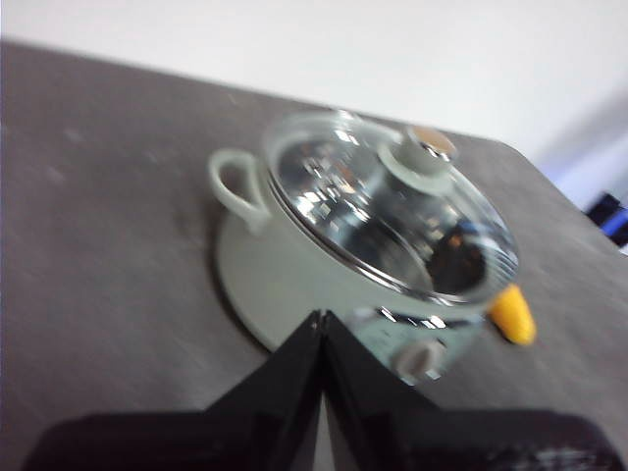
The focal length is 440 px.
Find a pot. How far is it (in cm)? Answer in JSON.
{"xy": [437, 249], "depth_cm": 46.4}
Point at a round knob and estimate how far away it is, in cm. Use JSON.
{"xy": [419, 358], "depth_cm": 32.2}
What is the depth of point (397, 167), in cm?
34.4
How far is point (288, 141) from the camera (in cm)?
37.5
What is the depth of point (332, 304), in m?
0.310
